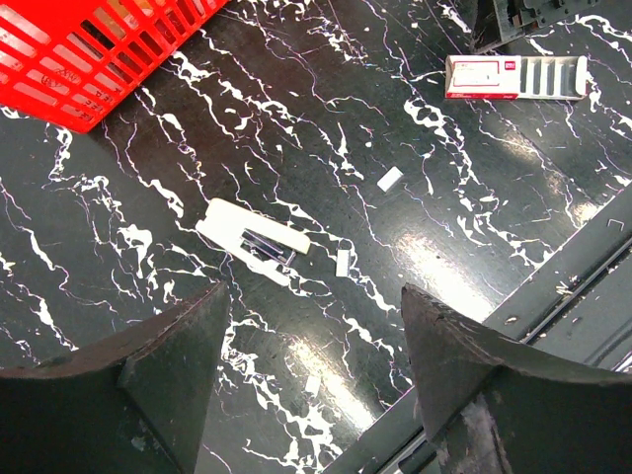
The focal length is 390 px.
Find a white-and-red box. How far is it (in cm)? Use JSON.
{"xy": [508, 78], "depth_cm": 36.6}
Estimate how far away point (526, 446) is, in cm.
6.3
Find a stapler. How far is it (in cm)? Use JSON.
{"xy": [262, 242], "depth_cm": 37.0}
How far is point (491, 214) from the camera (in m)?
0.364
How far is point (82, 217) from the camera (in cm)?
40.6
